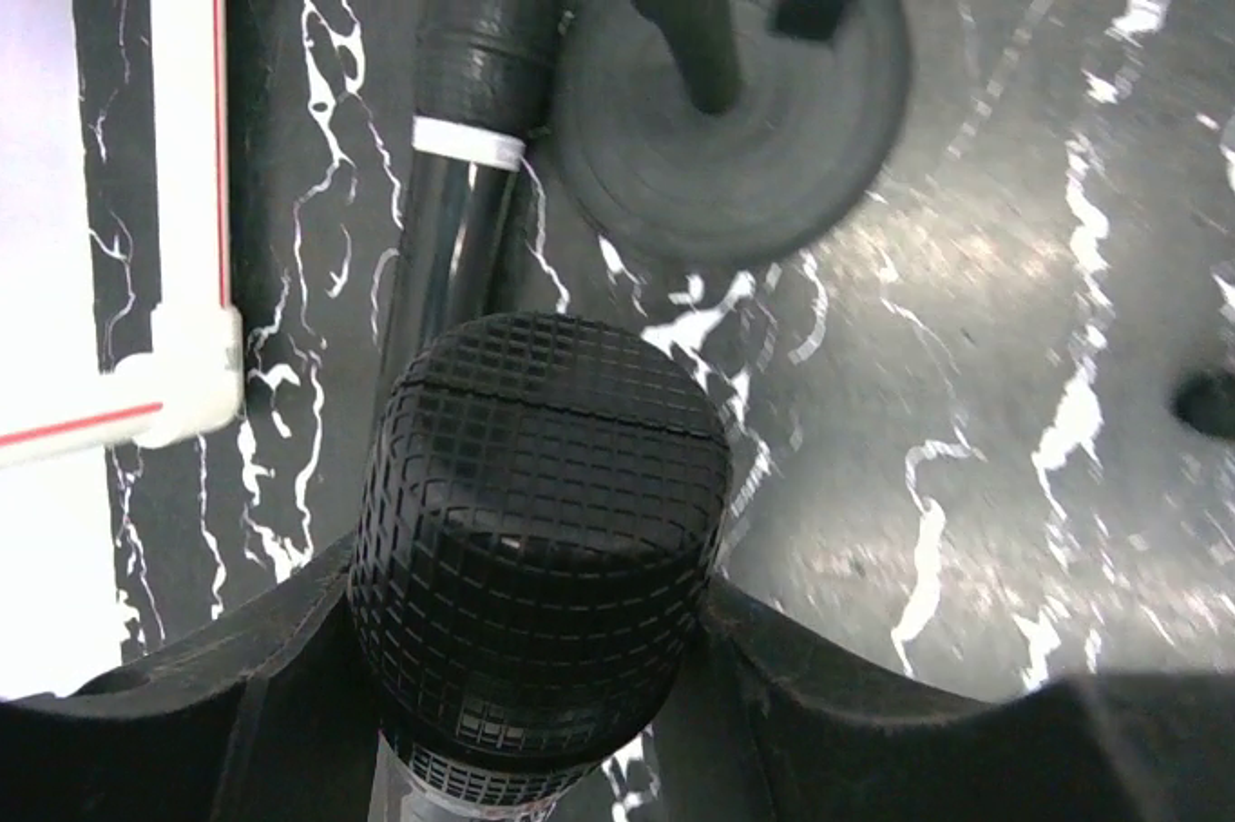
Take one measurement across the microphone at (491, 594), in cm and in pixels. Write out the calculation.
Actual size ≈ 4.1 cm
Edges: (349, 565), (692, 636)
Apparent size = √((692 - 349)² + (636 - 565)²) = 350 px
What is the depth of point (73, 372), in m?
0.358
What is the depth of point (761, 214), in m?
0.243
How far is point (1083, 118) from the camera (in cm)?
22.7
